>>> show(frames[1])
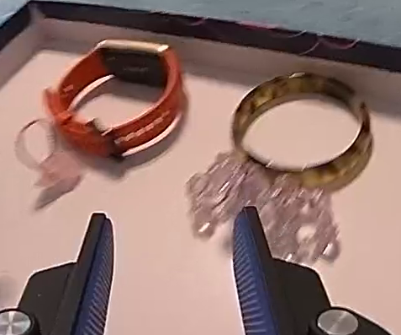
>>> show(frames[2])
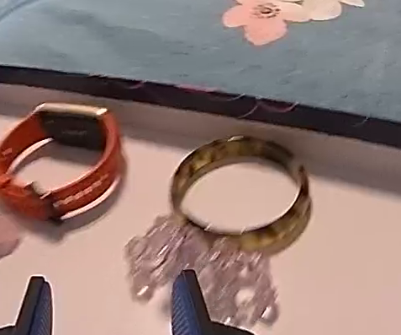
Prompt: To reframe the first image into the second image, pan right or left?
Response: Right

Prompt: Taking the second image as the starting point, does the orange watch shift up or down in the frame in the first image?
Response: Up

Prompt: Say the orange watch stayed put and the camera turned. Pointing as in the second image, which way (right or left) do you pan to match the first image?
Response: Left

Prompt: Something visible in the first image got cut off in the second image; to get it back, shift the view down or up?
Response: Down

